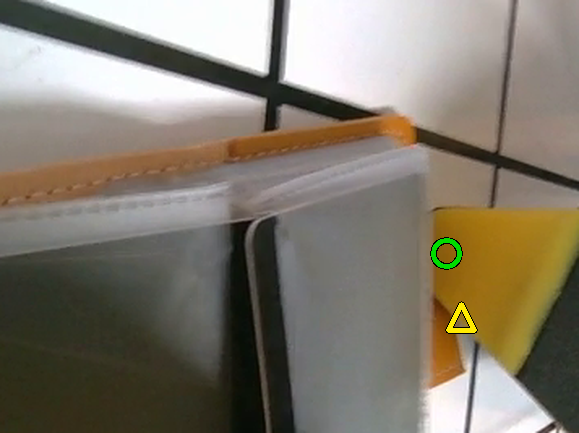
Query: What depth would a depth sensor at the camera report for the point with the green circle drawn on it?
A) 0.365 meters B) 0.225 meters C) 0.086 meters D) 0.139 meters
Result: D
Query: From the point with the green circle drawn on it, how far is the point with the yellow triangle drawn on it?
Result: 0.015 meters
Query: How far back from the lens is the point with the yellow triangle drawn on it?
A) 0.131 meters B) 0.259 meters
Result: A
